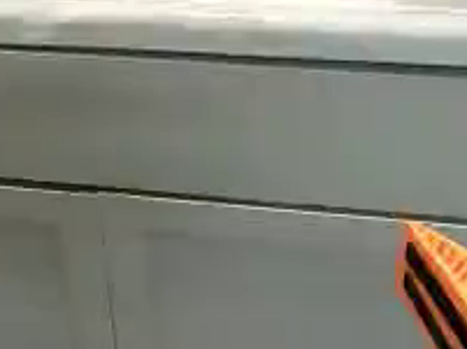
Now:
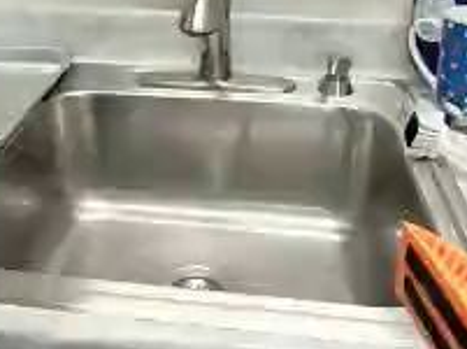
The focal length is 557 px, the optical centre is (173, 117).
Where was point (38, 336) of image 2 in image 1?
[37, 16]
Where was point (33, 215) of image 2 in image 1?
hidden
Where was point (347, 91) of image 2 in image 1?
out of view
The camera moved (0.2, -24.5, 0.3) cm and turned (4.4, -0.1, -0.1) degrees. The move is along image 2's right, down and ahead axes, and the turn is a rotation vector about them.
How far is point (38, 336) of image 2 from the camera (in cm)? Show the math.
In image 1: (37, 16)
Lens distortion: small
Without the rotation = (37, 16) rotated by (-4.4, 0.1, 0.1) degrees = (40, 59)
Disparity in y = 59 - 336 = -277 px
Pixels from centre = 59 - 117 = -58 px
Depth = (focal length * move down - pixels from centre * move ahead) / disparity = (557 * (-24.5) - (-58) * 0.3) / (-277) = (-13646.5 - (-17.4)) / (-277) = -13629.1 / (-277) = 49.2 cm
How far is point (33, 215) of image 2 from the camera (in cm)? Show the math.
In image 1: hidden, so can't triangulate
Depth: about 83.2 cm
